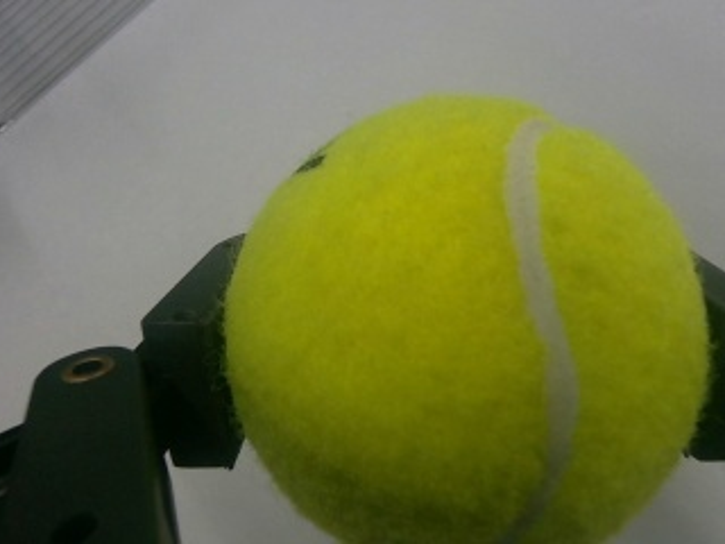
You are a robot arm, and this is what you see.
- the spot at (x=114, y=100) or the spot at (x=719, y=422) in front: The spot at (x=719, y=422)
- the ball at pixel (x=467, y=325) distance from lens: 0.05 m
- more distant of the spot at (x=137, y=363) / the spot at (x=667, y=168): The spot at (x=667, y=168)
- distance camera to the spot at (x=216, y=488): 0.17 m
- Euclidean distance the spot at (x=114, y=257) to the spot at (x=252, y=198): 0.07 m
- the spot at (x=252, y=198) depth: 0.20 m
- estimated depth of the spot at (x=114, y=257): 0.21 m
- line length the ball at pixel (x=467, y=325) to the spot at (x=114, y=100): 0.25 m
